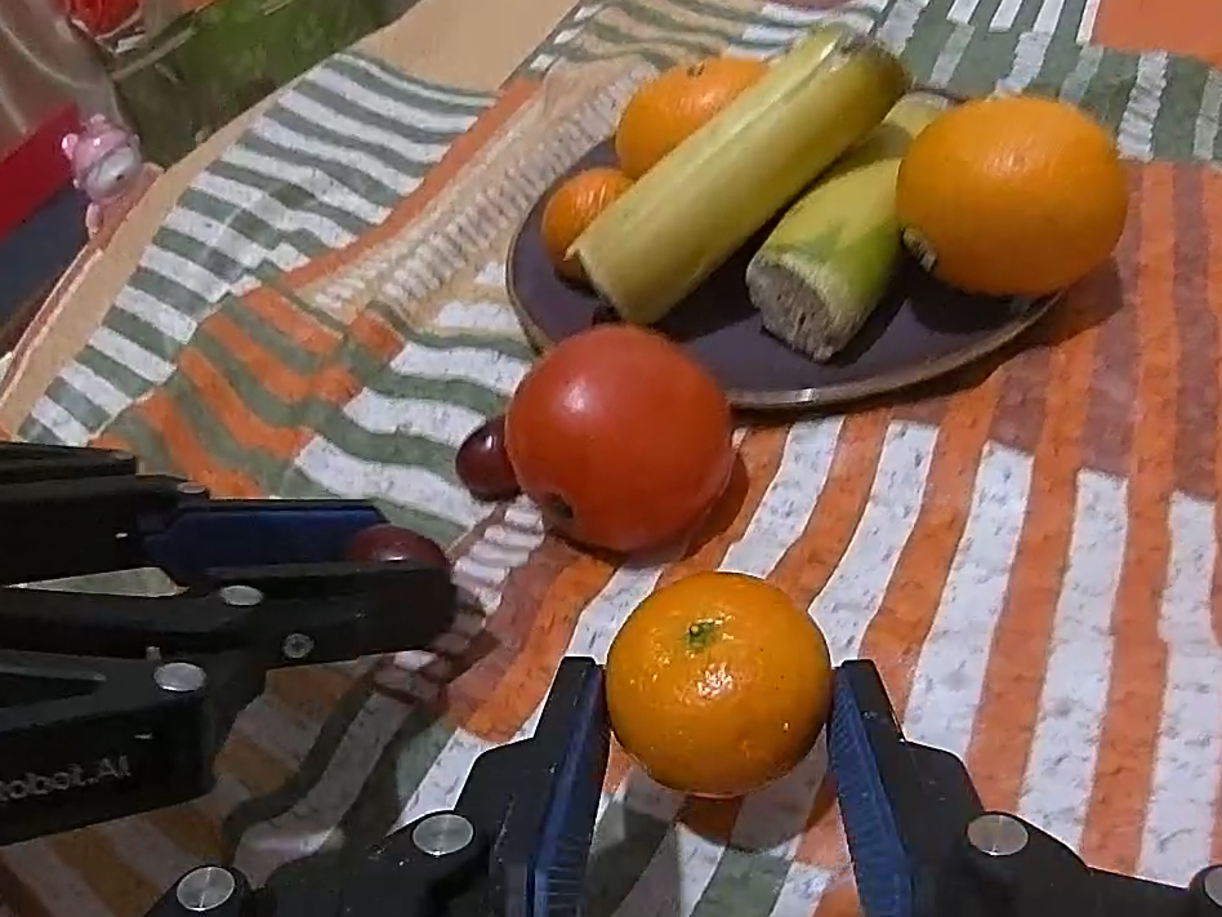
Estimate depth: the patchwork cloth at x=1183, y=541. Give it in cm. 15.8
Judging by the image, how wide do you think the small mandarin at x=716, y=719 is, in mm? 33
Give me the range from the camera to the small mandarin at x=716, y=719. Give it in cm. 10.5
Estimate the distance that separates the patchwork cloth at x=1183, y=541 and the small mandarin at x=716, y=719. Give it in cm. 12.1
